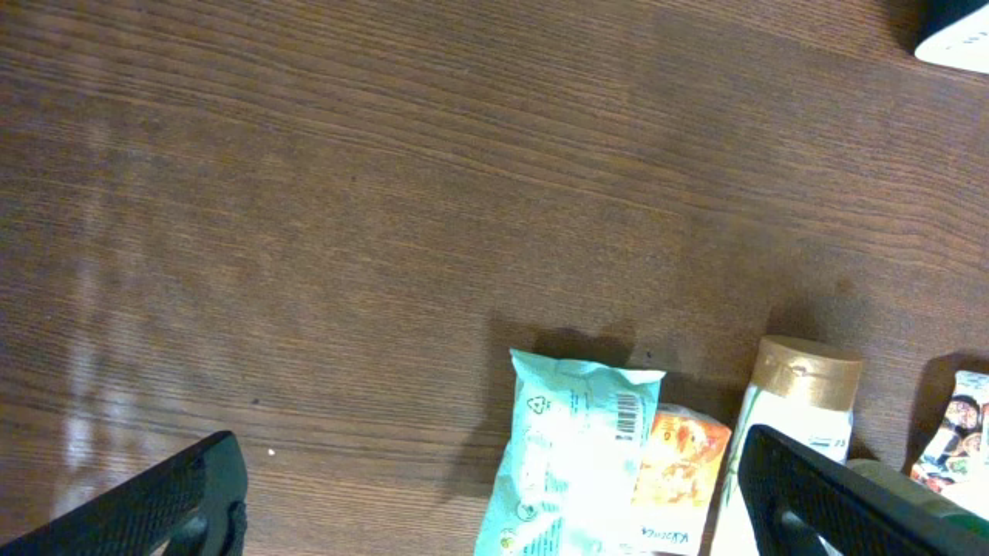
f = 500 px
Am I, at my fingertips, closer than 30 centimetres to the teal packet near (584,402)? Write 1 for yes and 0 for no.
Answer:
1
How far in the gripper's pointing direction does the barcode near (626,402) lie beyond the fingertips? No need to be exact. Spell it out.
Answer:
thirteen centimetres
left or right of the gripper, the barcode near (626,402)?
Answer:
right
